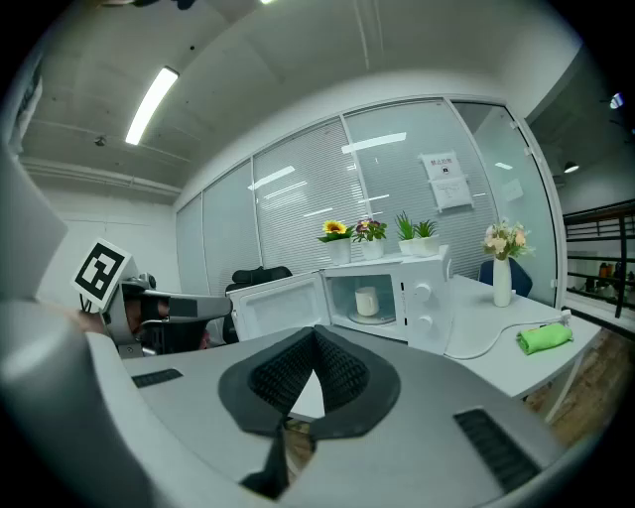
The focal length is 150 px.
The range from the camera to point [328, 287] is 60.5 cm.
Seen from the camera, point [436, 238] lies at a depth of 29.9 cm.
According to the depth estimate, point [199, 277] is 193.7 cm from the camera.
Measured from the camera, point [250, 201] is 155.7 cm away.
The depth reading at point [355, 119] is 113.8 cm.
